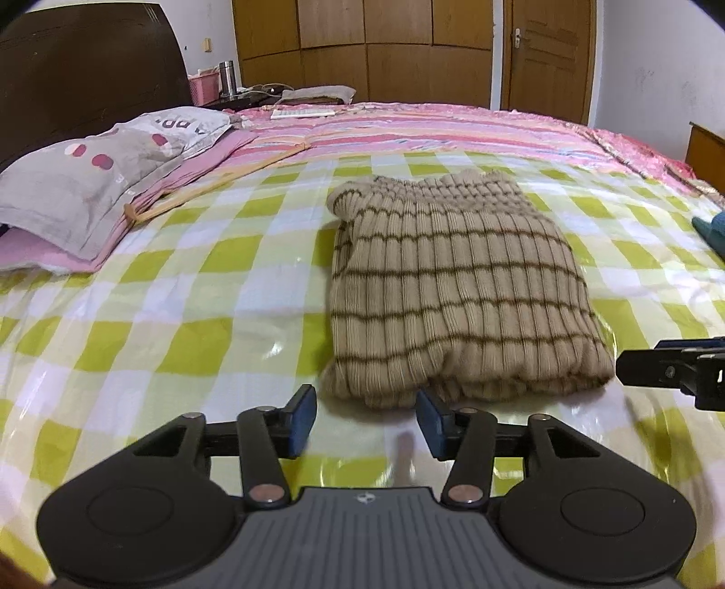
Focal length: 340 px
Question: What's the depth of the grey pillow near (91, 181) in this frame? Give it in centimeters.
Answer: ~33.4 centimeters

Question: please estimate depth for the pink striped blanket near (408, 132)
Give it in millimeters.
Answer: ~710 millimeters

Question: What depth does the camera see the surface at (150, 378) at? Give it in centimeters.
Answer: ~21.2 centimeters

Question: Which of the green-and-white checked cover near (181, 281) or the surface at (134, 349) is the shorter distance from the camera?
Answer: the surface at (134, 349)

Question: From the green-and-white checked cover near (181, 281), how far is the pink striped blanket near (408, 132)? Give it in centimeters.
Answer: ~64.1 centimeters

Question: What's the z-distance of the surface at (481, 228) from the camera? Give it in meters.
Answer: ~0.218 meters

